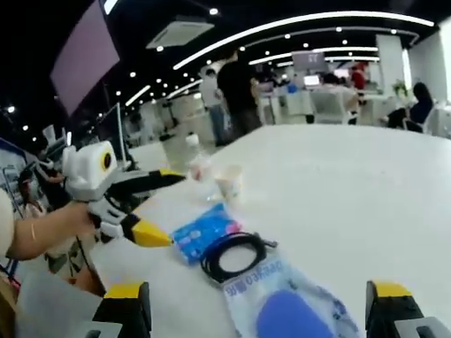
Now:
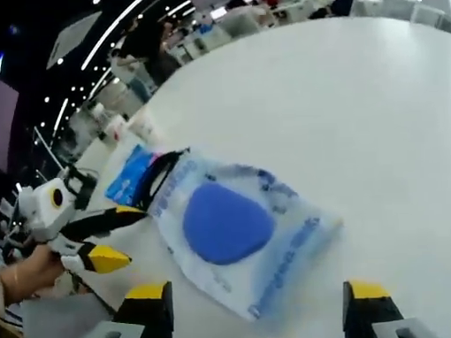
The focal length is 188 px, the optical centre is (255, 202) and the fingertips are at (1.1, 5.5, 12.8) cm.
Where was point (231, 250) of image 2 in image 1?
out of view
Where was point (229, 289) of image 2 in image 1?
out of view
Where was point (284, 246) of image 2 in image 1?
out of view
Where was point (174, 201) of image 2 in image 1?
[253, 291]
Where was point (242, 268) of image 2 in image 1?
out of view
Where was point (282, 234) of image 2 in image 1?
out of view
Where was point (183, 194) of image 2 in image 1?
[264, 289]
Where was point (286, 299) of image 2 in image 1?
out of view
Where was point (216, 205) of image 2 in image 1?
[291, 313]
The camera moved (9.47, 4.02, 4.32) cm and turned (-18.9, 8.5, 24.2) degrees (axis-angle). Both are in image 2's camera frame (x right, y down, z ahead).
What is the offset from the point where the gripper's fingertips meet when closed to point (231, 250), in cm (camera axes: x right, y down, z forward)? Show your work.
Match in image 1: out of view, so can't triangulate
Depth by eye ≈ 16.1 cm
Right of the camera ≈ -2.2 cm
Down from the camera ≈ 4.3 cm
From the fingertips = (right, down, depth) - fingertips = (-2.2, 4.3, 16.1) - (1.1, 5.5, 12.8) = (-3.3, -1.2, 3.3) cm
Between the fingers? no
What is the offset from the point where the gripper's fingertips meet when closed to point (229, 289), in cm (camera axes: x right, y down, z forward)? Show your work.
Match in image 1: out of view, so can't triangulate
Depth by eye ≈ 14.2 cm
Right of the camera ≈ -2.2 cm
Down from the camera ≈ 7.2 cm
From the fingertips = (right, down, depth) - fingertips = (-2.2, 7.2, 14.2) - (1.1, 5.5, 12.8) = (-3.3, 1.7, 1.4) cm
Between the fingers? maybe
